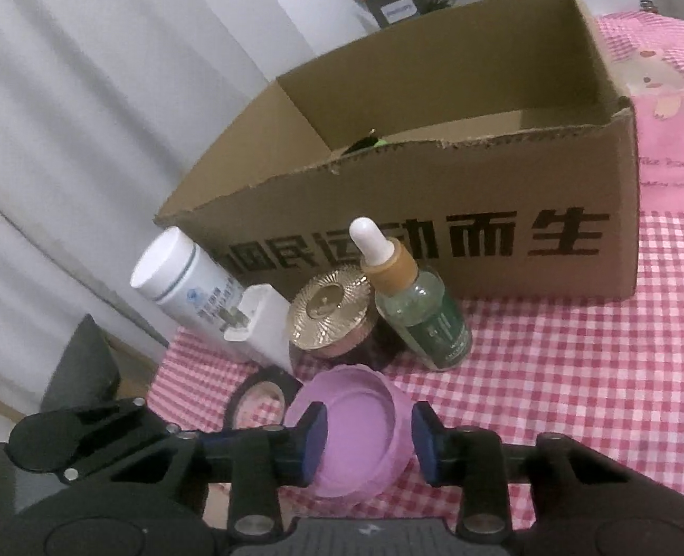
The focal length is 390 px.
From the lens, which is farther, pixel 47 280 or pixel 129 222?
pixel 129 222

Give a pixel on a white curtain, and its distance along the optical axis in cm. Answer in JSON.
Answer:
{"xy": [83, 114], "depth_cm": 92.1}

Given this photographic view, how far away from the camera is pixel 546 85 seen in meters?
0.269

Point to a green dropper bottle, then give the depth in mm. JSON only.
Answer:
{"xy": [416, 304], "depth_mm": 162}

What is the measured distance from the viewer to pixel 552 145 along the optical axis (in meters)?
0.112

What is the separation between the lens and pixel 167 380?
338mm

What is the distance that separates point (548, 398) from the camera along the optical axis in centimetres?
15.4

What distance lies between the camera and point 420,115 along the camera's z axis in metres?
0.353

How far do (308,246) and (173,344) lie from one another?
226mm

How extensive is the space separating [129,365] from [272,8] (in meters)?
1.244

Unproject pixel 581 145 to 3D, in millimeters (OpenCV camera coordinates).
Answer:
(77, -46, 106)

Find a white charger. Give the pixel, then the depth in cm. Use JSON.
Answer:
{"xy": [257, 326], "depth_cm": 23.3}

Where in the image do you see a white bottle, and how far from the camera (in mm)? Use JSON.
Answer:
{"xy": [182, 279], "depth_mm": 235}

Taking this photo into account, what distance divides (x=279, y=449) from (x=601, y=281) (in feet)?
0.520

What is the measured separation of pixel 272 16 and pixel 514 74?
49.19 inches

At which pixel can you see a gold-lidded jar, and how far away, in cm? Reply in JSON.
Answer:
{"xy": [329, 316], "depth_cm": 20.4}

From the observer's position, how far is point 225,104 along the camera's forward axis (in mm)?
1290

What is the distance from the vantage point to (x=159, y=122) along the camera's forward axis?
1125 mm

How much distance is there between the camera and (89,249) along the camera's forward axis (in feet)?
3.218

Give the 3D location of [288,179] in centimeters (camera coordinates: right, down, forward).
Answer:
(-2.5, -4.6, 17.9)

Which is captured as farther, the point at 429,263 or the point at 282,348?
the point at 282,348

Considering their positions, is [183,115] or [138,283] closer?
[138,283]

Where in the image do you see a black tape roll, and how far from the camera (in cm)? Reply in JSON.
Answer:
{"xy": [260, 395], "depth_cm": 24.8}
